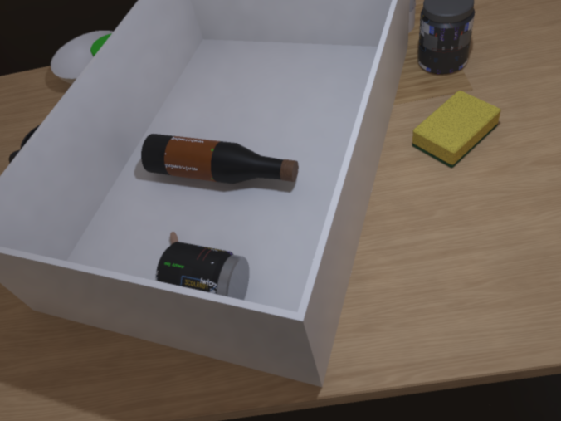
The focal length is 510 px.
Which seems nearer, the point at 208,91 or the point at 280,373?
the point at 280,373

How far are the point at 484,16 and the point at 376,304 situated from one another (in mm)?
592

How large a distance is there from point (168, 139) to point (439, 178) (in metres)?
0.389

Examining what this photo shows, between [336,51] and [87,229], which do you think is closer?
[87,229]

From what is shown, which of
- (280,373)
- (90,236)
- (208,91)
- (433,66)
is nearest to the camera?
(280,373)

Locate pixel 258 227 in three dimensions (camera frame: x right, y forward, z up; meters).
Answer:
(-0.030, 0.695, -0.024)

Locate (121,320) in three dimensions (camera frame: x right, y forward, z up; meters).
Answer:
(-0.184, 0.585, -0.127)

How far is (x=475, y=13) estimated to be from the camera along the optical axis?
2.962 feet

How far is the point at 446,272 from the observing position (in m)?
0.615

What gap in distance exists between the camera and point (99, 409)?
0.582 metres

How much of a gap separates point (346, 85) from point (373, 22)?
119 mm

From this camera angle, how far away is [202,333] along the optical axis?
0.533m

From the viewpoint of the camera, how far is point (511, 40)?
2.773ft

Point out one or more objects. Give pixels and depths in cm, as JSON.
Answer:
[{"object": "jar", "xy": [204, 270], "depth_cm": 58.1}, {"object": "bottle", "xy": [212, 160], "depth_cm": 71.1}, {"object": "sponge", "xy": [456, 128], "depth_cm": 70.5}]

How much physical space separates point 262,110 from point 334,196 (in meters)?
0.383

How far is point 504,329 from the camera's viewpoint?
56.4cm

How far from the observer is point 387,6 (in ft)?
2.690

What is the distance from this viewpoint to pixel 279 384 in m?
0.567
